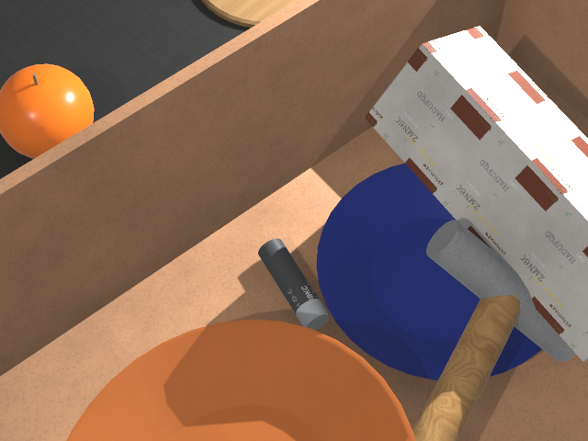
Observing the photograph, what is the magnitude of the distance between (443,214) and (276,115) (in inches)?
5.55

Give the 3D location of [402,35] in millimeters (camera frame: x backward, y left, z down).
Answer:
(-768, -73, -124)

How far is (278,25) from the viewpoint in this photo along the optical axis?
66.1 cm

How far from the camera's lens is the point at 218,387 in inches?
27.08

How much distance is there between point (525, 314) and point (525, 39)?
0.822 feet

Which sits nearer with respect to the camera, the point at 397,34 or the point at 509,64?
the point at 509,64

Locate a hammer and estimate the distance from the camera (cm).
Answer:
[481, 331], 66.5 cm

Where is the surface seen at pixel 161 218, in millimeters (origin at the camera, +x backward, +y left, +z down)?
(-722, 84, -1)

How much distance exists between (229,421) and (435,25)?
0.308 metres

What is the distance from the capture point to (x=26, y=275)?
2.181 ft

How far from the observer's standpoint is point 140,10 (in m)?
0.895

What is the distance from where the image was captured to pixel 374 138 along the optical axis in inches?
32.49

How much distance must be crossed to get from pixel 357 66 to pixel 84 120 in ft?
0.630

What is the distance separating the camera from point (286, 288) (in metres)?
0.741

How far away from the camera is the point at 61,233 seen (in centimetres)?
65.9

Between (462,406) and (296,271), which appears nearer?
(462,406)

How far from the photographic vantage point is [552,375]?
28.54 inches

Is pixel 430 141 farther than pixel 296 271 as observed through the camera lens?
No
